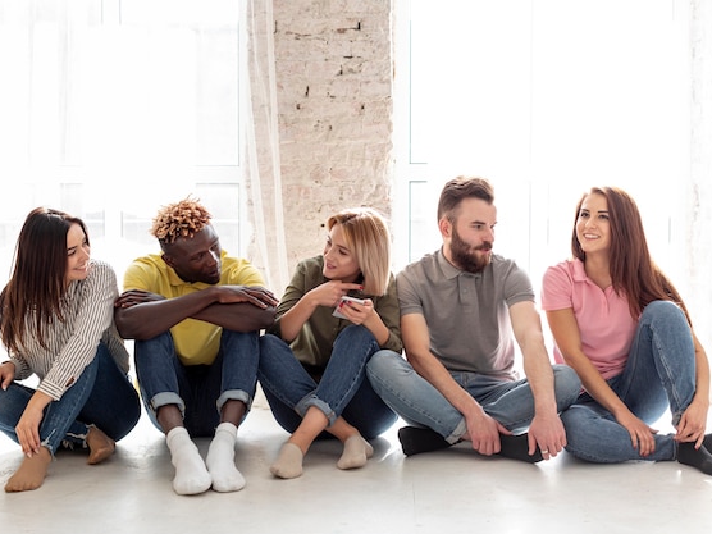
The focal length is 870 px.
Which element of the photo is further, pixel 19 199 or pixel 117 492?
pixel 19 199

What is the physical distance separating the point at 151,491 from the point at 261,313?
2.12ft

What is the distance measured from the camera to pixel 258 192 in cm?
380

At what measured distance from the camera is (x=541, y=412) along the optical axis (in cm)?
273

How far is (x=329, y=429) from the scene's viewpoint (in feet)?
9.49

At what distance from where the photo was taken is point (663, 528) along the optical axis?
7.31ft

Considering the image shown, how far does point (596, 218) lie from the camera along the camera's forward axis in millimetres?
2981

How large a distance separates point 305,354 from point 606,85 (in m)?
1.90

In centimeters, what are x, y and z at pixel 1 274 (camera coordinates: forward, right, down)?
(393, -162, 4)

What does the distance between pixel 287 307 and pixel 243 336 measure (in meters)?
0.27

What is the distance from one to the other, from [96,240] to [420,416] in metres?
1.85

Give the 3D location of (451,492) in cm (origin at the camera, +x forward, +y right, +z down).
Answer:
(253, 28, 66)

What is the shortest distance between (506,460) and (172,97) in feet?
7.04

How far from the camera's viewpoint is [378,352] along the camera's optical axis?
2.84 m

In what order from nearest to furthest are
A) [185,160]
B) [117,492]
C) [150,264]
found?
[117,492] → [150,264] → [185,160]

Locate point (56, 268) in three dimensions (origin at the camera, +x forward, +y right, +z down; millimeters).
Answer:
(2680, -930, 4)

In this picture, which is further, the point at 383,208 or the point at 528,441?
the point at 383,208

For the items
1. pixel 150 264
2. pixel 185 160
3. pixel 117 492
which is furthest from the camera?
pixel 185 160

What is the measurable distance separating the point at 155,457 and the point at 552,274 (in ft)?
4.92

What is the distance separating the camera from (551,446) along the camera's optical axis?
2.69 m

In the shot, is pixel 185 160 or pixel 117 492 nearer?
pixel 117 492

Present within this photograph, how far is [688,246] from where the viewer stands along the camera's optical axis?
13.2 feet

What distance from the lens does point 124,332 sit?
8.89 ft
